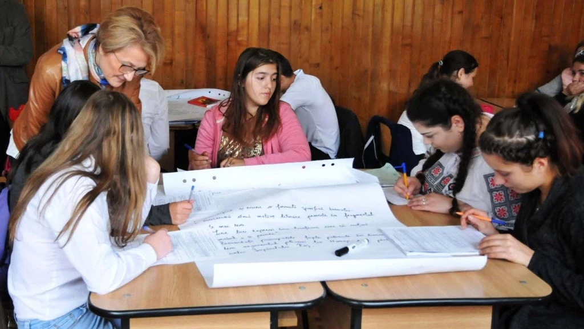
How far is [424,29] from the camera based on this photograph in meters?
4.82

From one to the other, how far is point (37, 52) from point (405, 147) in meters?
2.73

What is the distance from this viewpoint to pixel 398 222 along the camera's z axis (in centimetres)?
202

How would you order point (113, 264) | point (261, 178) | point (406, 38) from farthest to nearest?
point (406, 38) > point (261, 178) > point (113, 264)

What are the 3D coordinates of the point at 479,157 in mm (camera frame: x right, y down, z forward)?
(630, -25, 2178)

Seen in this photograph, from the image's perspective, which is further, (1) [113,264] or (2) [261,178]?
(2) [261,178]

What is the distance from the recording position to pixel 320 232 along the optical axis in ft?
6.21

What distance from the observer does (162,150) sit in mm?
3230

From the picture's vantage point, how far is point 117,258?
61.5 inches

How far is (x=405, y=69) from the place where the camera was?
487cm

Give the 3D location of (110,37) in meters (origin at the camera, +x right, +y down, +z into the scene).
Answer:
(-0.62, -0.44, 2.23)

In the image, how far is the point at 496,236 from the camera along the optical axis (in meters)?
1.77

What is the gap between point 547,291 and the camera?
62.3 inches

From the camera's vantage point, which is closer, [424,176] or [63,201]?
[63,201]

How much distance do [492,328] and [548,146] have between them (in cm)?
50

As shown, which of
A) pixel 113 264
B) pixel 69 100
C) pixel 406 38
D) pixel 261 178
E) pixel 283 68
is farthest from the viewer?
pixel 406 38

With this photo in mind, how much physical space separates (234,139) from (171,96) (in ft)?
5.17

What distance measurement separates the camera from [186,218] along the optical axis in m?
1.99

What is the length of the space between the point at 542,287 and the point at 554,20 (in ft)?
12.8

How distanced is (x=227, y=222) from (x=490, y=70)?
3.63 metres

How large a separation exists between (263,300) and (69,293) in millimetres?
553

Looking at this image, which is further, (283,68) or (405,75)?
(405,75)

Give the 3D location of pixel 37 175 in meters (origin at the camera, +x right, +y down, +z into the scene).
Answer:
(-0.65, 0.03, 1.65)
